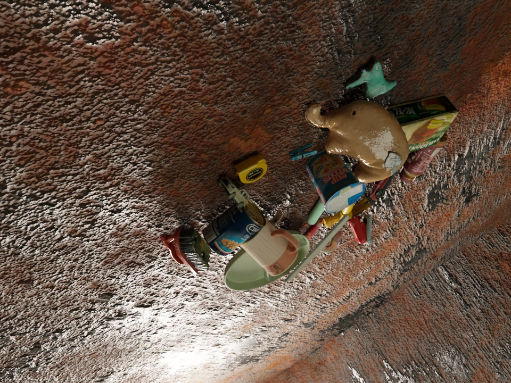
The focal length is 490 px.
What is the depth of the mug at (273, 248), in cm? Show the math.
Endpoints: (257, 232), (291, 265)
True size ≈ 10.1 cm
Size in pixels = sqrt((291 - 257)^2 + (265 - 232)^2) = 47 px
Depth = focal length * true size / size in pixels = 490 * 10.1 / 47 = 105.3 cm
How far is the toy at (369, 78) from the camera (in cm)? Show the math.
Endpoints: (346, 88), (379, 62)
True size ≈ 7.6 cm
Size in pixels = sqrt((379 - 346)^2 + (88 - 62)^2) = 42 px
Depth = focal length * true size / size in pixels = 490 * 7.6 / 42 = 88.7 cm
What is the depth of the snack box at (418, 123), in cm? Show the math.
Endpoints: (403, 130), (452, 104)
True size ≈ 12.5 cm
Size in pixels = sqrt((452 - 403)^2 + (130 - 104)^2) = 55 px
Depth = focal length * true size / size in pixels = 490 * 12.5 / 55 = 111.4 cm
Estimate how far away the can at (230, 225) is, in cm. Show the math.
Endpoints: (209, 246), (258, 207)
True size ≈ 12.8 cm
Size in pixels = sqrt((258 - 209)^2 + (246 - 207)^2) = 63 px
Depth = focal length * true size / size in pixels = 490 * 12.8 / 63 = 99.6 cm
